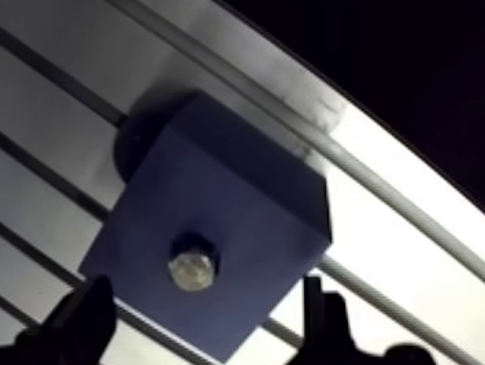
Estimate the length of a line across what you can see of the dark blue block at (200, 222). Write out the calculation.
True size: about 7.2 cm
Edge pixels: (133, 176), (291, 285)
Size in pixels = sqrt((291 - 133)^2 + (285 - 176)^2) = 192 px
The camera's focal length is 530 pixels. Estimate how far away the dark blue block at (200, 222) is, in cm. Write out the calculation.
Distance = focal length * true size / size in pixels = 530 * 7.2 / 192 = 19.9 cm
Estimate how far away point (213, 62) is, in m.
0.238
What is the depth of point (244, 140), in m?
0.219
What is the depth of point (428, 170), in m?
0.253
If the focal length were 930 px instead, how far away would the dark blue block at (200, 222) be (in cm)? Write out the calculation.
Distance = focal length * true size / size in pixels = 930 * 7.2 / 192 = 34.9 cm
